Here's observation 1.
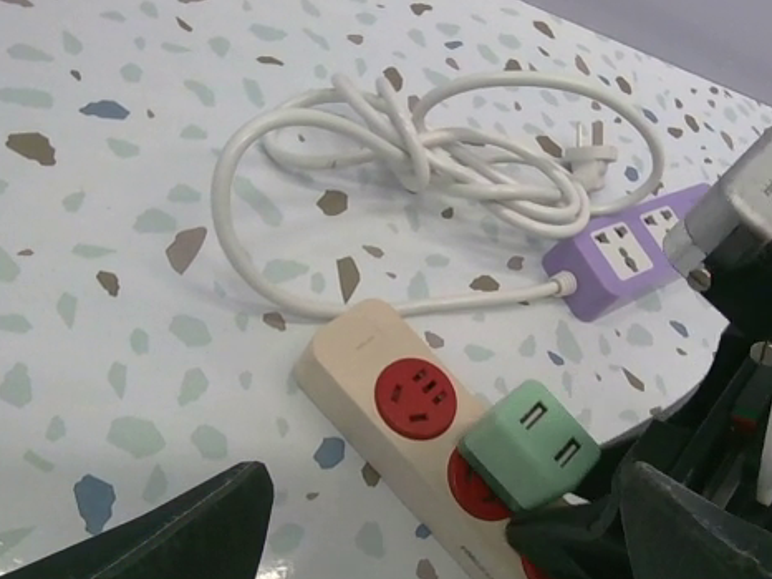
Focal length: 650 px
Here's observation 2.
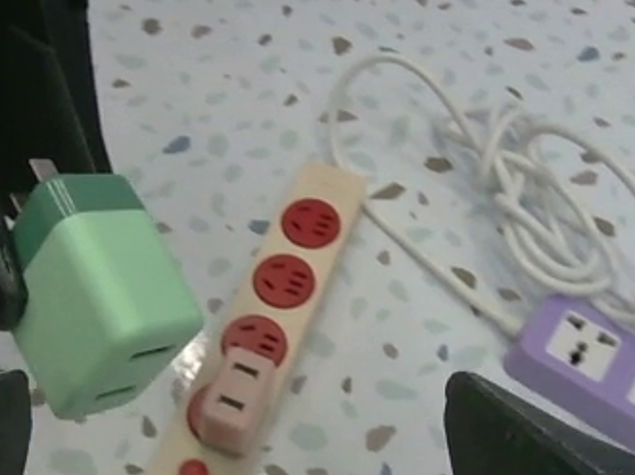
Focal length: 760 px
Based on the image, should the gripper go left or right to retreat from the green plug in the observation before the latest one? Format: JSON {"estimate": "left"}
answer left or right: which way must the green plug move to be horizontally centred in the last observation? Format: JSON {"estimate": "right"}
